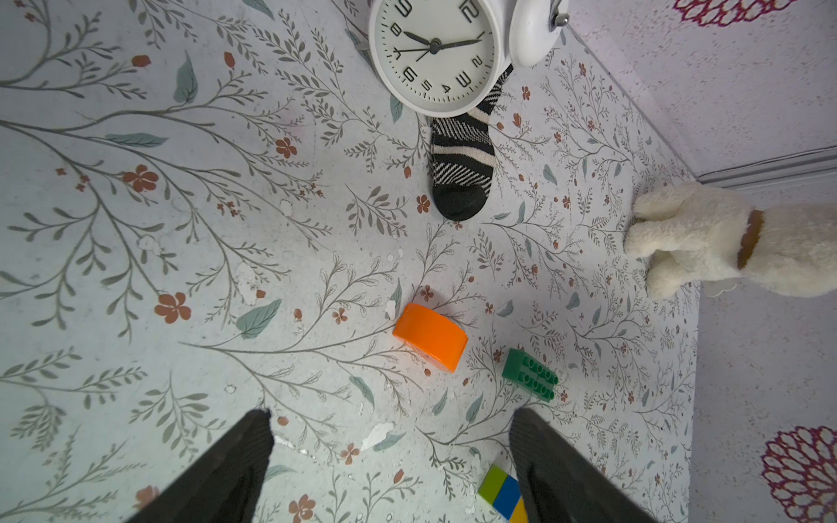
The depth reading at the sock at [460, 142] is 29 cm.
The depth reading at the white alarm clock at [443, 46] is 21 cm.
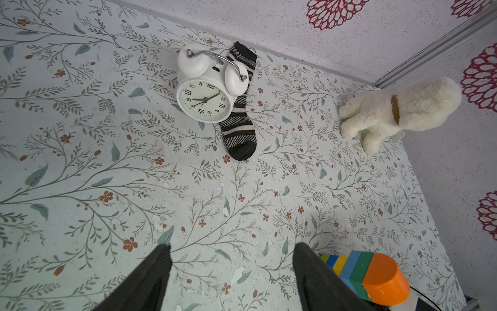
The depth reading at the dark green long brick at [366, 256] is 30 cm.
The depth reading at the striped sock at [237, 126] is 38 cm.
